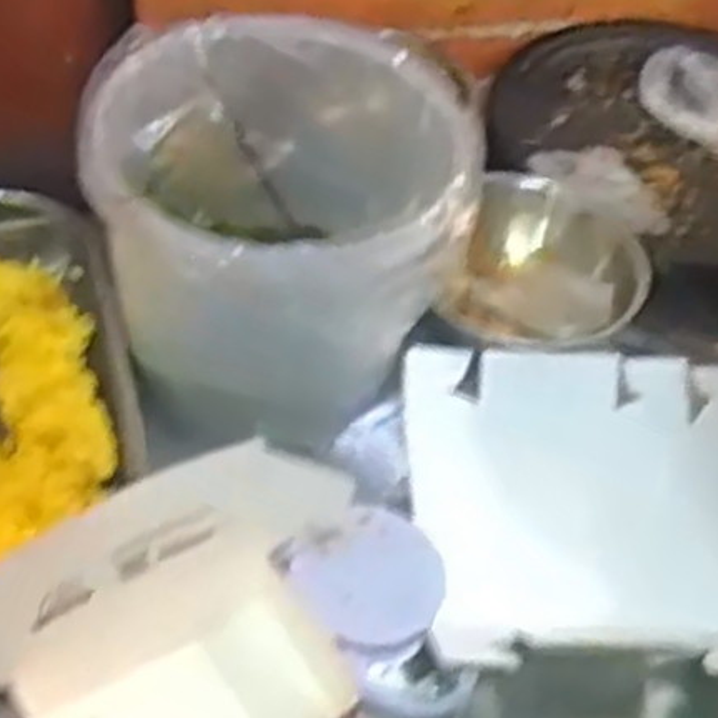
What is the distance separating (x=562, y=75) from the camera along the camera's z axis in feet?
4.070

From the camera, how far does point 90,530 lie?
70.7 cm

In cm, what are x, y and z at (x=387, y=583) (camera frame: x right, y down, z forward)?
(1.9, 15.3, 85.6)

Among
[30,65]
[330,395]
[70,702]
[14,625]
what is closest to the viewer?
[14,625]

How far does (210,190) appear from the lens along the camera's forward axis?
100.2 cm

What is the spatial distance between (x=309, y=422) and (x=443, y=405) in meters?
0.104

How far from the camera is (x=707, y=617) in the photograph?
35.79 inches

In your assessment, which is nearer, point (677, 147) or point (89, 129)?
point (89, 129)

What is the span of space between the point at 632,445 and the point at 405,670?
0.268 metres

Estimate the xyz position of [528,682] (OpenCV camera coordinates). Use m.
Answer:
(0.118, 0.225, 0.885)

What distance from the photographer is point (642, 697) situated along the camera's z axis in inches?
34.52

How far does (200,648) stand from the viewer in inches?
33.01

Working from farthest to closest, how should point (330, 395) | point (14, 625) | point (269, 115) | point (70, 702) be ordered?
point (269, 115), point (330, 395), point (70, 702), point (14, 625)

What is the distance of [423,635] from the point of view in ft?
2.749

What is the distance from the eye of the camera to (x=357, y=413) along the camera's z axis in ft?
3.082

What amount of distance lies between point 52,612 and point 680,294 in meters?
0.622

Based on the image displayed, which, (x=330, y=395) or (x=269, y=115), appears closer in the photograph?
(x=330, y=395)

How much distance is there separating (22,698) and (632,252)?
1.849 feet

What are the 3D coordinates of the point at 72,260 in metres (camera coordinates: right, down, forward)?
(-0.239, -0.082, 1.034)

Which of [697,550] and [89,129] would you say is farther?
[697,550]

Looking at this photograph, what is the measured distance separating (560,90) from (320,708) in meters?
0.682

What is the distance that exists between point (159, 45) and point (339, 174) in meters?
0.199

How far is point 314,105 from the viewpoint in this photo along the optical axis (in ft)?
3.346
